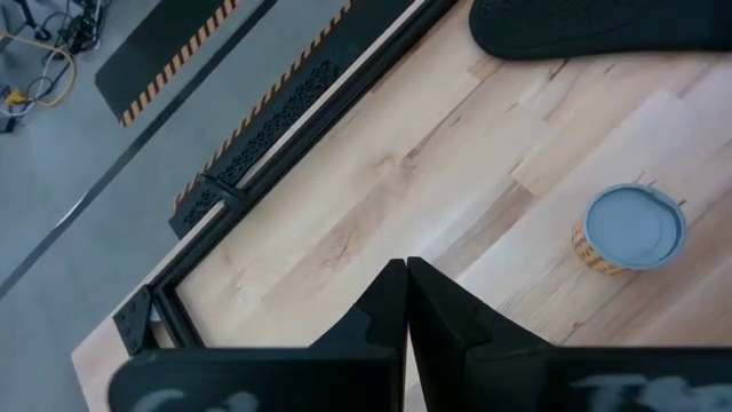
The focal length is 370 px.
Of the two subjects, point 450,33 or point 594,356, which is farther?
point 450,33

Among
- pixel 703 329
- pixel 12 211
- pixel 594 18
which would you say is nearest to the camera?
pixel 703 329

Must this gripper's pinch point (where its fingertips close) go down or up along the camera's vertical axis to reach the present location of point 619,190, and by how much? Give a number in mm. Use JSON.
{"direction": "up", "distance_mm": 34}

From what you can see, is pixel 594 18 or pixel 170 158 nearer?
pixel 594 18

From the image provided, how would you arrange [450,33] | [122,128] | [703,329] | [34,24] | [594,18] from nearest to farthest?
[703,329], [594,18], [450,33], [122,128], [34,24]

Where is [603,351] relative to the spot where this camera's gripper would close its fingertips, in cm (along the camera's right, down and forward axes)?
(1.2, -0.5, -7.5)

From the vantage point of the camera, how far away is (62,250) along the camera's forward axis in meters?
1.95

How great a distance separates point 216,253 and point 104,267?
1.76 m

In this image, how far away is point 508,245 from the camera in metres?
0.35

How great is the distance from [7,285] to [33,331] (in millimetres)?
390

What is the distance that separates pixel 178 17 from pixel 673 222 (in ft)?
8.06

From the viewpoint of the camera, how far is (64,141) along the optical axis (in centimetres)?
217.4

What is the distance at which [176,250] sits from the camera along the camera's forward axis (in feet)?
1.55

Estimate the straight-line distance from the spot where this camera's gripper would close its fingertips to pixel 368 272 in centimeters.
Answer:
28.5

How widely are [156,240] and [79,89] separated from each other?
128.2cm

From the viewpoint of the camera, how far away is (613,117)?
1.134 feet

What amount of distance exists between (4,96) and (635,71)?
3.45 meters

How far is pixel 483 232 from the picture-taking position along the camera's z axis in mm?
361

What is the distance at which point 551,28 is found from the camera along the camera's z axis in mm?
371

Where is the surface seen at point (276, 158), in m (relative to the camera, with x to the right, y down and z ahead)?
(-0.113, -0.062, 0.448)

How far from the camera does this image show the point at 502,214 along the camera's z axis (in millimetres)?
359

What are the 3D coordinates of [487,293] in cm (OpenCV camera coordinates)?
(11.1, 7.8, 34.6)

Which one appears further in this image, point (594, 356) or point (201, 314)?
point (201, 314)

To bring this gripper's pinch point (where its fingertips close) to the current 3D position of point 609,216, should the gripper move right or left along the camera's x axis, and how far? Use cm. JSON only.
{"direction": "right", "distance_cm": 17.1}

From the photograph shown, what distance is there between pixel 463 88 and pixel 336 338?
1.286 feet

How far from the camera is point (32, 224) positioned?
2.09m

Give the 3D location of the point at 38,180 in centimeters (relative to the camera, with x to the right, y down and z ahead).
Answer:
(-196.6, -17.5, 217.2)
